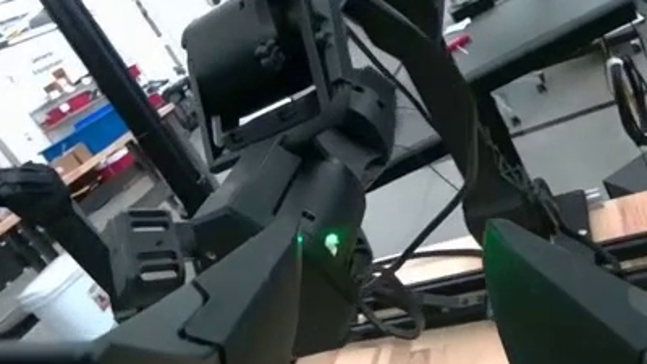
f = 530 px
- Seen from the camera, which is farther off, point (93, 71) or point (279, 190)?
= point (93, 71)
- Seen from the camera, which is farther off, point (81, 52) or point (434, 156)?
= point (434, 156)
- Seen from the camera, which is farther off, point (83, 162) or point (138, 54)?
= point (138, 54)
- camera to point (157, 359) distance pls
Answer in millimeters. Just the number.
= 46
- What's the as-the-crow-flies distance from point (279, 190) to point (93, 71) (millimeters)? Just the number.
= 490
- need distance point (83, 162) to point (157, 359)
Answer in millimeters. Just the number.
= 3797
